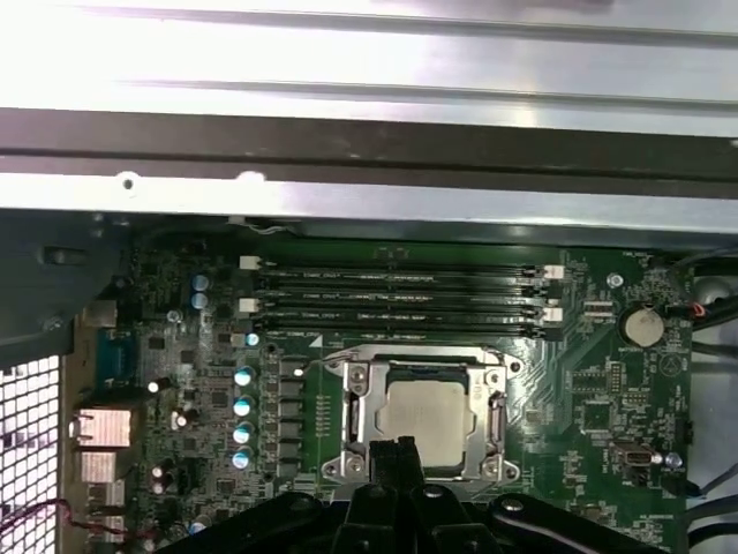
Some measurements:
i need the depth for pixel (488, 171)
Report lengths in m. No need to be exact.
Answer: 0.09
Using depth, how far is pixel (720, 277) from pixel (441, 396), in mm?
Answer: 176
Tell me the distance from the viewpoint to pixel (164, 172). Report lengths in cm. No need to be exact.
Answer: 9
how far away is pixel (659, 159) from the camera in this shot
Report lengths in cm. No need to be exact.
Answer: 9
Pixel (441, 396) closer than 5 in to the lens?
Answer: nope
